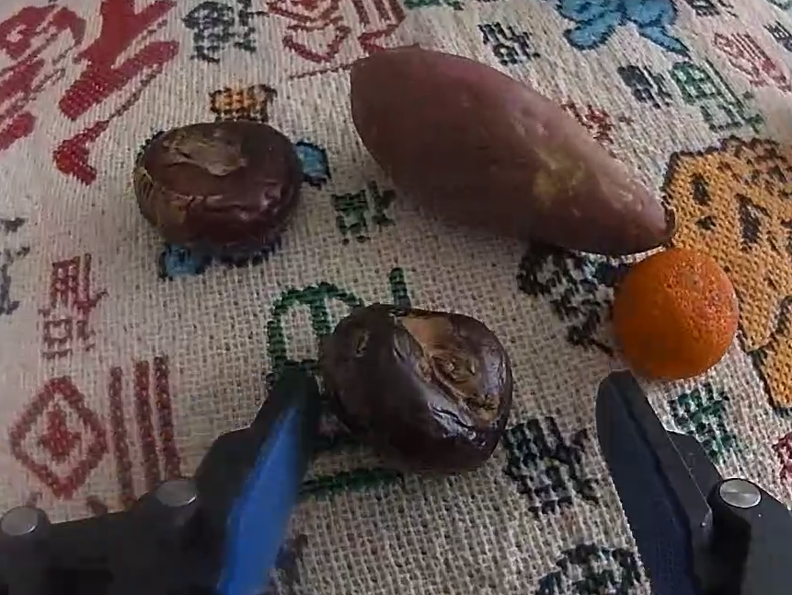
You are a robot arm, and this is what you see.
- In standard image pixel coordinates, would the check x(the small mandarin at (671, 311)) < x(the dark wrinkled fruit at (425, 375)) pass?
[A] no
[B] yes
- [A] no
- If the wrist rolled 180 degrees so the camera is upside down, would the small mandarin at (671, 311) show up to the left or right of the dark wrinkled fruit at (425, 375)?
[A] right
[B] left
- [B] left
